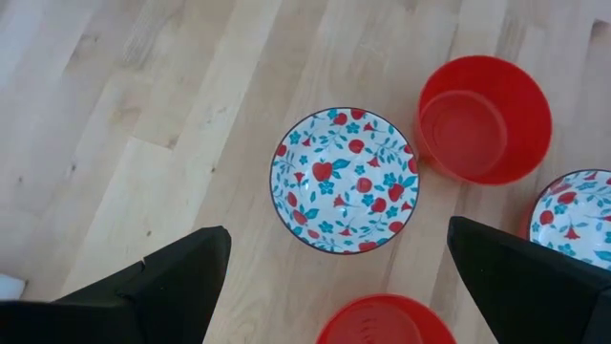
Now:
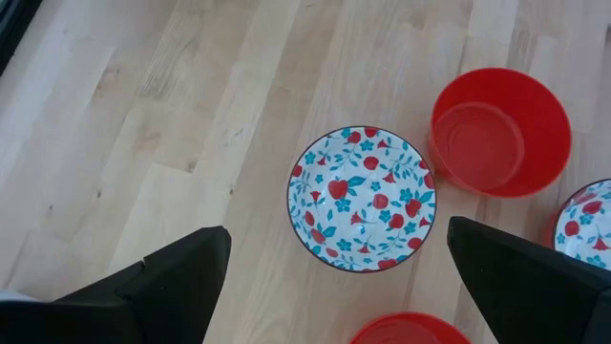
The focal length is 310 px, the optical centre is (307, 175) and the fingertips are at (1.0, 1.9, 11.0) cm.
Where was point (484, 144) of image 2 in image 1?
[469, 132]
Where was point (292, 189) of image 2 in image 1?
[276, 169]
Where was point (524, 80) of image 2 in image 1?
[511, 70]
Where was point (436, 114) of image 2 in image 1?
[423, 99]
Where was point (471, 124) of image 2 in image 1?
[457, 112]
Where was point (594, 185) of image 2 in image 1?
[570, 176]
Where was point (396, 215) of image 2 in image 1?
[379, 199]
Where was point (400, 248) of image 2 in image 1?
[381, 232]
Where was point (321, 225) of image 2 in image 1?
[303, 206]
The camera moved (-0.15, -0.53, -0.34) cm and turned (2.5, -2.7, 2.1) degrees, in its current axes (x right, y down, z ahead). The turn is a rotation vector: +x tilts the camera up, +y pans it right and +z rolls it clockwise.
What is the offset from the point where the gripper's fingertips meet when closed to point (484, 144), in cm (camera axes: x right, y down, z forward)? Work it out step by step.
In image 1: (469, 132)
Lens distortion: small
Corrected for the turn = (469, 132) rotated by (-2.5, 2.7, -2.1) degrees = (486, 138)
Parallax in y = 138 − 144 = -6 px, too small to triangulate
Depth by eye ≈ 30.7 cm
Right of the camera = (x − centre x) × depth / focal length = (484 − 307) × 30.7 / 310 = 17.5 cm
Down from the camera = (y − centre y) × depth / focal length = (144 − 175) × 30.7 / 310 = -3.1 cm
From the fingertips = (right, down, depth) − fingertips = (17.5, -3.1, 30.7) − (1.0, 1.9, 11.0) = (16.5, -5.0, 19.7) cm
Between the fingers? no
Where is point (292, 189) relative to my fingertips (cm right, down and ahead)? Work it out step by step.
In image 1: (276, 169)
Lens distortion: small
Corrected for the turn = (276, 169) rotated by (-2.5, 2.7, -2.1) degrees = (291, 183)
Parallax in y = 183 − 189 = -6 px, too small to triangulate
Depth by eye ≈ 25.4 cm
Right of the camera = (x − centre x) × depth / focal length = (292 − 307) × 25.4 / 310 = -1.2 cm
Down from the camera = (y − centre y) × depth / focal length = (189 − 175) × 25.4 / 310 = 1.1 cm
From the fingertips = (right, down, depth) − fingertips = (-1.2, 1.1, 25.4) − (1.0, 1.9, 11.0) = (-2.2, -0.8, 14.4) cm
Between the fingers? no
